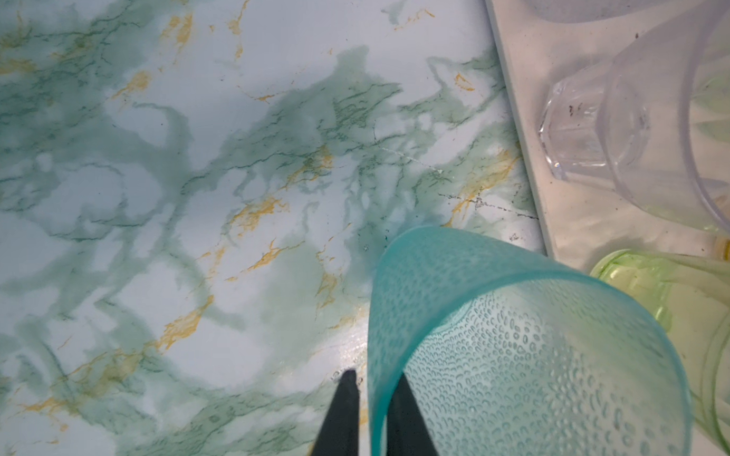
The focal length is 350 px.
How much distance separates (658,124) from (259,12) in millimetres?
174

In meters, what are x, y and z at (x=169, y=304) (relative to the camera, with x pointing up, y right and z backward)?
(-0.036, -0.102, -0.192)

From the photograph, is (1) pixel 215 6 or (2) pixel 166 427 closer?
(1) pixel 215 6

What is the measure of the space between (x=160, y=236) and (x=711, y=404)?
24.5cm

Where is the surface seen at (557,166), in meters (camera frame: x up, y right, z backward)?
(0.031, 0.104, -0.187)

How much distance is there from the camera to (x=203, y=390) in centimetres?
20.3

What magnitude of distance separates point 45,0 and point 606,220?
0.310 m

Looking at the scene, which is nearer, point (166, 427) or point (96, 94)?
point (96, 94)

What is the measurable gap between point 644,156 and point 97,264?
24.4 centimetres

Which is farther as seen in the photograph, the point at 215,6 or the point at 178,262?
the point at 178,262

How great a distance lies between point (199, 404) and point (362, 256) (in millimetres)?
115

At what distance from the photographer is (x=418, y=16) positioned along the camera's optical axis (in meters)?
0.176

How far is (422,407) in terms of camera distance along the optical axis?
0.478ft

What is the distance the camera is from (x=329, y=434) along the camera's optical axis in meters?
0.076

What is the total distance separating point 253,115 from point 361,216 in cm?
7.5

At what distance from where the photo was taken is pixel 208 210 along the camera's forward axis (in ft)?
0.607

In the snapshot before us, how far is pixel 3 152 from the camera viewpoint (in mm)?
171

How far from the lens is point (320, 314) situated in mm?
201

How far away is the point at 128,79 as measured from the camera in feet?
0.556

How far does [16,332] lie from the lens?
7.38 inches

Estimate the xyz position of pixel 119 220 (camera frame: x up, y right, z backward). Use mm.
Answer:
(5, -124, -182)
